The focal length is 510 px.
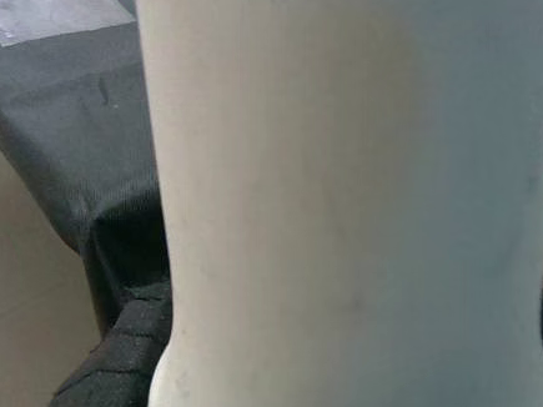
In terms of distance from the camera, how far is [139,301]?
3.26 inches

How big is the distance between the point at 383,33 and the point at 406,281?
1.06 inches

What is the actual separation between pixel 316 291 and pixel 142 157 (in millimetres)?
115

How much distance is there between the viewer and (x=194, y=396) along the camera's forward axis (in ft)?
0.191

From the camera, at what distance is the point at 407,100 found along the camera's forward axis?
5.2cm

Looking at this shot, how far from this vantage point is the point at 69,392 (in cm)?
6.4

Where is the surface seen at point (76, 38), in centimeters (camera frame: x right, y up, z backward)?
(-7.8, 6.7, -21.2)

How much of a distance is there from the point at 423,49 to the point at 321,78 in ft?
0.035

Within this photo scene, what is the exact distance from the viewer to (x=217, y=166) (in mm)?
59

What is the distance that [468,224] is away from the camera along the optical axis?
2.23 inches

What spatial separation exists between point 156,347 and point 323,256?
3.1 cm

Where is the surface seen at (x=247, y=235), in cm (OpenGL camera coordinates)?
(-0.3, -0.4, -5.9)

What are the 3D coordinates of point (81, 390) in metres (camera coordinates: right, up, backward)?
(-0.024, -0.024, -0.064)

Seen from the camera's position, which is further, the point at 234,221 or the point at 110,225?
the point at 110,225

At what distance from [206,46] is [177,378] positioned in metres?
0.038

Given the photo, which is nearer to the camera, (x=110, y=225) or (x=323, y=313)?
(x=323, y=313)

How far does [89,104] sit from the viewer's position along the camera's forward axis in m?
0.180

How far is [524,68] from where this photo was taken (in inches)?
2.13

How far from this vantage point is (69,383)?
6.5 centimetres
